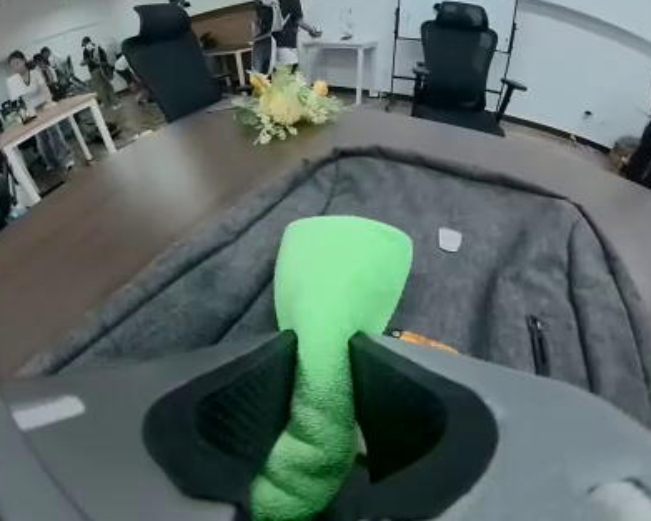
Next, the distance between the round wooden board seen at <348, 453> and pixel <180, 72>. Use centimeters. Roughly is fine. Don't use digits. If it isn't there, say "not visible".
not visible
Pixel <200, 5> — depth (centimeters)? Roughly is fine. Don't use digits.
Two hundred forty-four centimetres
camera to the short zip distance pls
Use centimeters. Roughly is fine. Don't use digits. If it isn't there, say "not visible".
Thirteen centimetres
